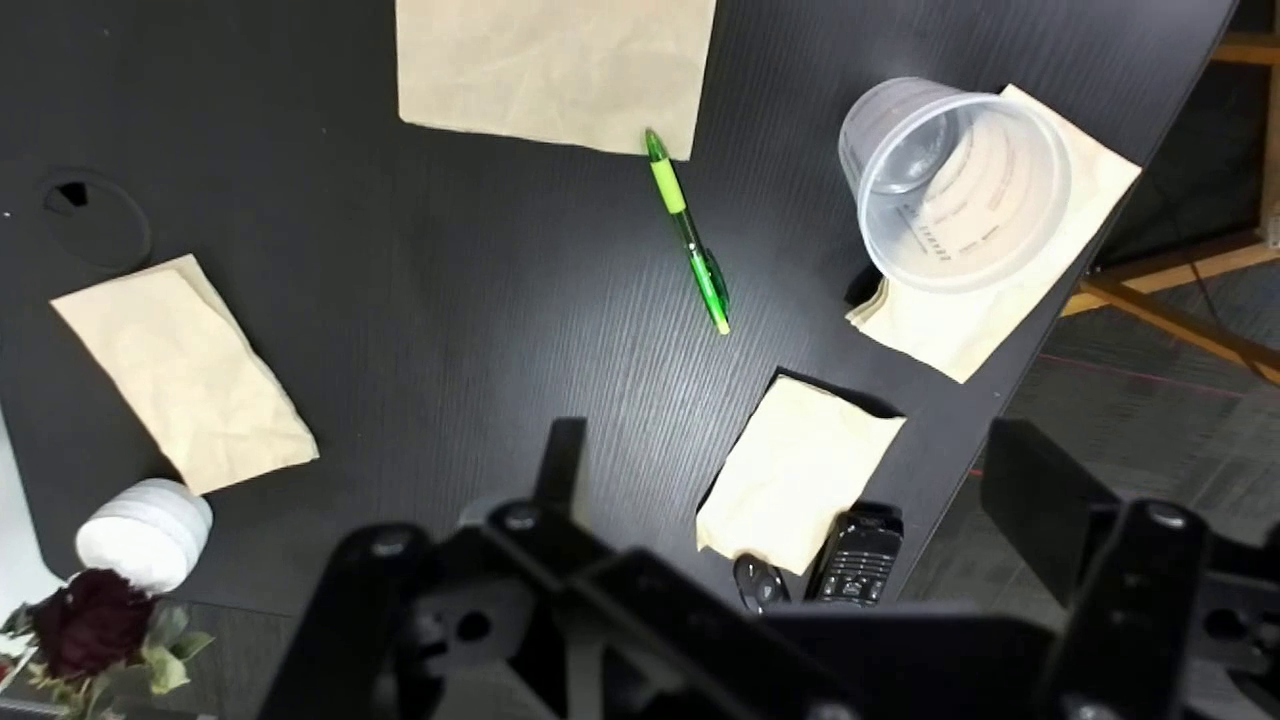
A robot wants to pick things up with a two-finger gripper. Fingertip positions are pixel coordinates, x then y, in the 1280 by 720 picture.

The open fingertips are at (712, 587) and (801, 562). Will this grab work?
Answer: Yes

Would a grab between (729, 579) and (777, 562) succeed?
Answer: Yes

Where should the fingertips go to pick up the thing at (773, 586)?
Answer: [[727, 584], [786, 568]]

